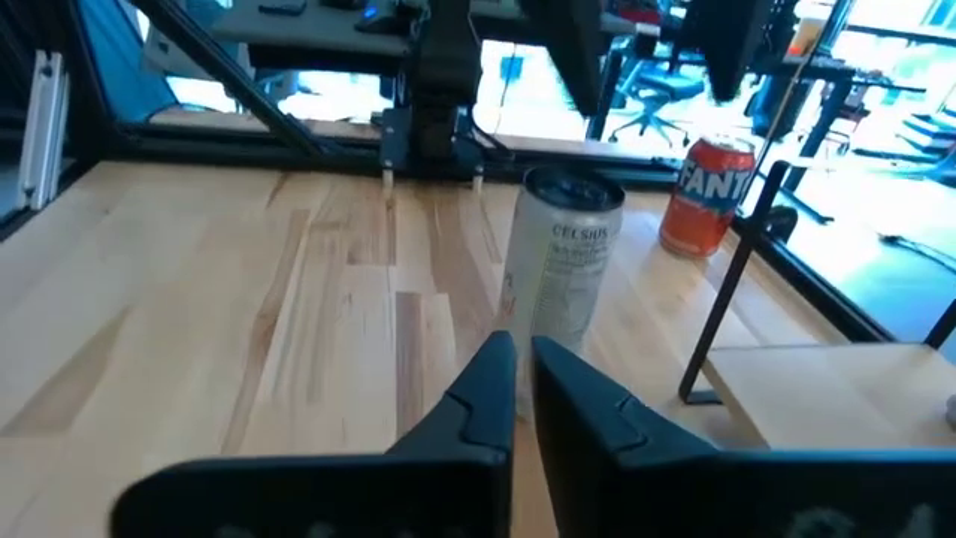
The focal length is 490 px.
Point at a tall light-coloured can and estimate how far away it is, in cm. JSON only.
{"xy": [565, 224], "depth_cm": 23.0}
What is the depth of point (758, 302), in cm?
47.2
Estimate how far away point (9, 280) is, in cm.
35.7
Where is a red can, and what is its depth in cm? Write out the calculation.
Position in the image: (714, 178)
Endpoints: (686, 254), (730, 138)
Apparent size = sqrt((730 - 686)^2 + (254 - 138)^2) = 124 px
True size ≈ 12.3 cm
Depth = focal length * true size / apparent size = 490 * 12.3 / 124 = 48.6 cm
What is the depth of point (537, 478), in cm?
28.7
